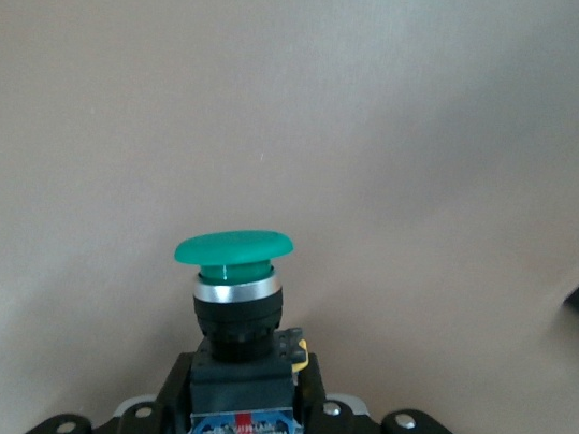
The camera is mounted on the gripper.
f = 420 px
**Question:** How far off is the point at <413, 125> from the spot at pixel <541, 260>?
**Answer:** approximately 14.2 cm

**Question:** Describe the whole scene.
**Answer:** A plain, greyish-beige surface with soft shadows fills most of the view. At the bottom, a green push button with a silver ring and black body sits on a black bracket with silver screws, with blue and red parts below it. A small dark object is partly visible at the right edge.

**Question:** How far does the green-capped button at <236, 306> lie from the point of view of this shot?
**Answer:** approximately 13.1 cm

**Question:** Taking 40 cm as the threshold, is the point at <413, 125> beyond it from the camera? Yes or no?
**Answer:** no

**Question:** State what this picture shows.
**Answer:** A green mushroom-style push button with a silver collar sits on a black mount in front of a plain greyish surface.

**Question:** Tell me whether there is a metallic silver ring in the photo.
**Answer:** Yes, there is.

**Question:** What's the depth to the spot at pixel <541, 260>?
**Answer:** approximately 31.6 cm

